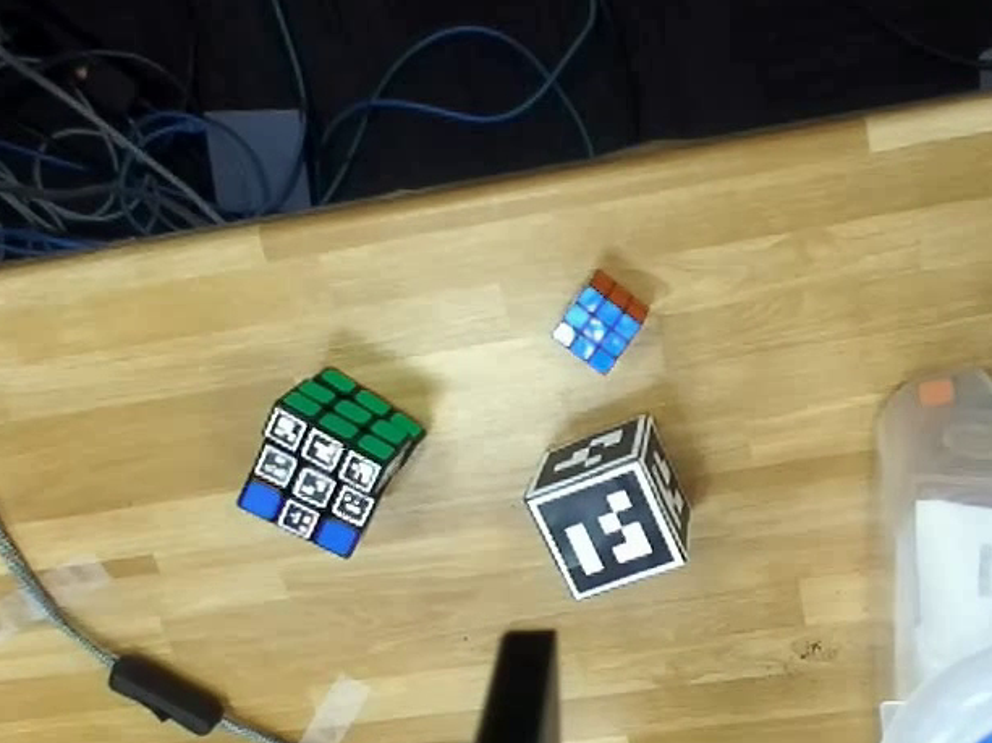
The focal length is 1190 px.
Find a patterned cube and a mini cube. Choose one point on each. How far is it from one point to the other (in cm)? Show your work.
Patterned cube: at (330, 462), depth ≈ 51.4 cm
Mini cube: at (601, 322), depth ≈ 51.7 cm
Gap in the image plane ≈ 13.1 cm
Depth gap = 51.7 - 51.4 = 0.3 cm
Straight-line distance = √(gap in the image plane² + depth gap²) = √(13.1² + 0.3²) = 13.1 cm
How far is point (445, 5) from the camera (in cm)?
121.1
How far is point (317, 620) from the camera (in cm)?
61.5
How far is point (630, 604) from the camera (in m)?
0.598
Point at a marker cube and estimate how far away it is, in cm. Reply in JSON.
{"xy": [609, 509], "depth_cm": 51.7}
